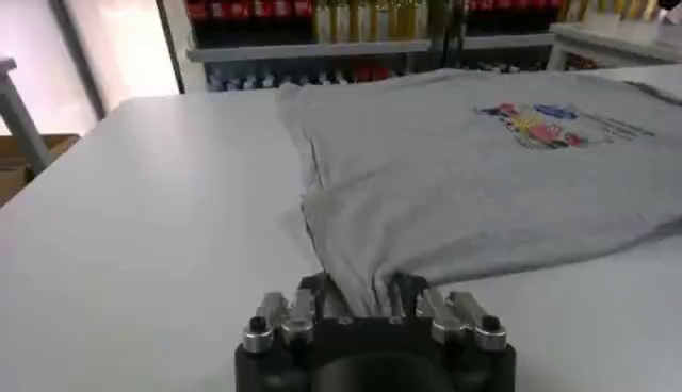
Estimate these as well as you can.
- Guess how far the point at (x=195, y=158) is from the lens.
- Approximately 38 centimeters.
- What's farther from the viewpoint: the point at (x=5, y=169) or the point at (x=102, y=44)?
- The farther one is the point at (x=102, y=44).
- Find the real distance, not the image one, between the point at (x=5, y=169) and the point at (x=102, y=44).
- About 72 centimeters.
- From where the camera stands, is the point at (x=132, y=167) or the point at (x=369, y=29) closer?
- Pretty sure it's the point at (x=132, y=167).
